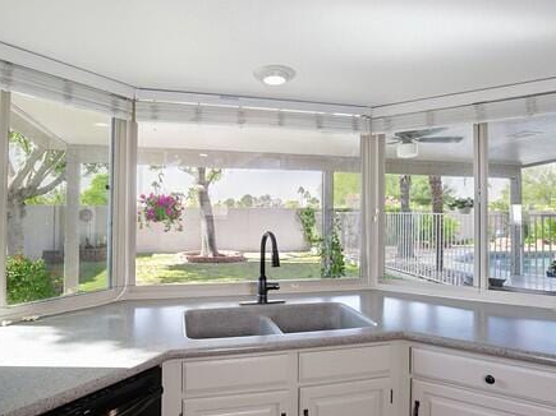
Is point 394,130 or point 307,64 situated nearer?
point 307,64

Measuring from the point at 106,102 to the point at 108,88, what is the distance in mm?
73

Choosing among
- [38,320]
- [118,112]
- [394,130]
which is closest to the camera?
[38,320]

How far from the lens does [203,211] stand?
241 cm

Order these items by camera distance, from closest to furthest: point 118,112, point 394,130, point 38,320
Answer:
point 38,320 → point 118,112 → point 394,130

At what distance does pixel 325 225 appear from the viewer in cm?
265

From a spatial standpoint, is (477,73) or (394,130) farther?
(394,130)

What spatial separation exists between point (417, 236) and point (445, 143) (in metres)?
0.62

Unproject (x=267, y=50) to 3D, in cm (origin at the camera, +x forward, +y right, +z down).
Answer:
(168, -5, -69)

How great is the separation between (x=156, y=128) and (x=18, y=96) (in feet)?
2.37

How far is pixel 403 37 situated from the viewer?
5.18ft

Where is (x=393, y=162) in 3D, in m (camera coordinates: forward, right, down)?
(2.65, 0.77, -0.31)

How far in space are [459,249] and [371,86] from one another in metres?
1.14

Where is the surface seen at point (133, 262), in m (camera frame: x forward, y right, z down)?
(2.22, -0.85, 0.32)

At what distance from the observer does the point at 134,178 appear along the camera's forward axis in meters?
2.24

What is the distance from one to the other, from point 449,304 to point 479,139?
994mm

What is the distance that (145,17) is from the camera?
4.56ft

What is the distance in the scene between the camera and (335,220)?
2667 millimetres

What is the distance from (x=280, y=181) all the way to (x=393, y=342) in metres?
1.21

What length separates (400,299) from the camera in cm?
236

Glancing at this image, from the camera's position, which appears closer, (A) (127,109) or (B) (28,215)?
(B) (28,215)

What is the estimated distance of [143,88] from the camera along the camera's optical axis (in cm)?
214

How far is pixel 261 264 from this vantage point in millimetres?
2265
